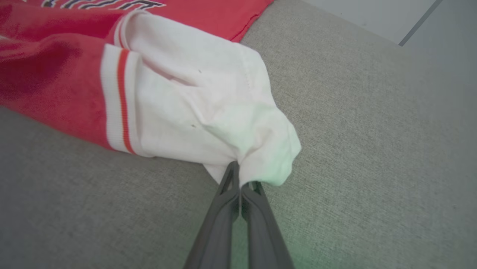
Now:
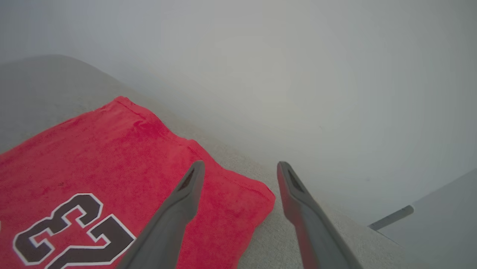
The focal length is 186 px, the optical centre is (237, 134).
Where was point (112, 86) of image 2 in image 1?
out of view
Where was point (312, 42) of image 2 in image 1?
out of view
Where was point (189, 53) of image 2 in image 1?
out of view
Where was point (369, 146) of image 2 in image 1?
out of view
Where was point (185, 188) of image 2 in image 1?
on the gripper
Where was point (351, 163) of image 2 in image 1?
[357, 10]
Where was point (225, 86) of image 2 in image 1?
out of view
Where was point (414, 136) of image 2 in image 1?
out of view
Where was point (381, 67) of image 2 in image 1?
out of view
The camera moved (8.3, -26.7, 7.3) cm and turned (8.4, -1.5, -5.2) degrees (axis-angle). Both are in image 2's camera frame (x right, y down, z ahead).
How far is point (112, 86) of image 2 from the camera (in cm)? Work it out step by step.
Same point in image 1: out of view, so can't triangulate
Depth by eye ≈ 35.5 cm
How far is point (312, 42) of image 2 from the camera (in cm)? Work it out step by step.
Same point in image 1: out of view, so can't triangulate
Depth by eye ≈ 28.6 cm
